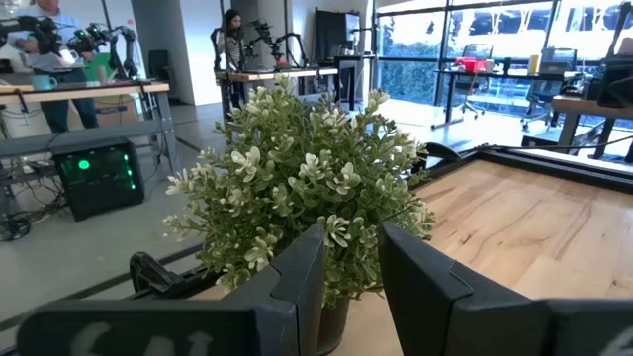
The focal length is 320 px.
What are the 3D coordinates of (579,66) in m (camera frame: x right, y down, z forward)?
(2.999, -1.329, 3.663)

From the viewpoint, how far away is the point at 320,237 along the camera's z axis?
9.2 cm

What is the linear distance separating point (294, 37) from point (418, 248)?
3.884 metres

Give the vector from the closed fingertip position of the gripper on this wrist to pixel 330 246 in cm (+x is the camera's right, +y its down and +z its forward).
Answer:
(-0.4, 1.5, 6.0)

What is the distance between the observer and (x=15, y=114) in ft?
7.423

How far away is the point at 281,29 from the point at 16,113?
2902 millimetres

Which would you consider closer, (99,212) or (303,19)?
(99,212)

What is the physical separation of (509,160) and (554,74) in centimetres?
382.4

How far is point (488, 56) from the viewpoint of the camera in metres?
4.202

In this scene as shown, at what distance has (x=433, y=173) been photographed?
64.9 centimetres

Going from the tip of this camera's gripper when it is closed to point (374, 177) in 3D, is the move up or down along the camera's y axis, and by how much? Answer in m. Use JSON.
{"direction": "up", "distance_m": 0.021}

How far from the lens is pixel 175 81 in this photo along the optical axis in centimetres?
518.1

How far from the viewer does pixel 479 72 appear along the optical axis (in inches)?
162.99

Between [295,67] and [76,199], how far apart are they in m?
2.379

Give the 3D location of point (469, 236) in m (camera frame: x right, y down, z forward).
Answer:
(0.210, 0.077, 0.448)

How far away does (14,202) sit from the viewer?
2224 mm

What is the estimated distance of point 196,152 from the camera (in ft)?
11.129

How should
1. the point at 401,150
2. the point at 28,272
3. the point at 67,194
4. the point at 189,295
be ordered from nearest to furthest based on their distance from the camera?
the point at 401,150, the point at 189,295, the point at 28,272, the point at 67,194

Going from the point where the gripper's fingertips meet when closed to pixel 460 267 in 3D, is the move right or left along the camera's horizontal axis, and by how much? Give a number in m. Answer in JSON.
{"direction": "right", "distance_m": 0.022}

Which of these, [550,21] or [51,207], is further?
[550,21]

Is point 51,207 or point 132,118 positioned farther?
point 132,118

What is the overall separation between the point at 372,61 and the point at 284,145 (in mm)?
5069

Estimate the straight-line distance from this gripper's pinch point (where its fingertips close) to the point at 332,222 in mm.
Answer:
57

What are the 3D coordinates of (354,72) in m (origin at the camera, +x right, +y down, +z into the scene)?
(0.468, -1.457, 4.279)

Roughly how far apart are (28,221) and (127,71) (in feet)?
4.122

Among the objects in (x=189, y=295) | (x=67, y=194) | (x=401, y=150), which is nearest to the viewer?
(x=401, y=150)

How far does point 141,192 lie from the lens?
97.09 inches
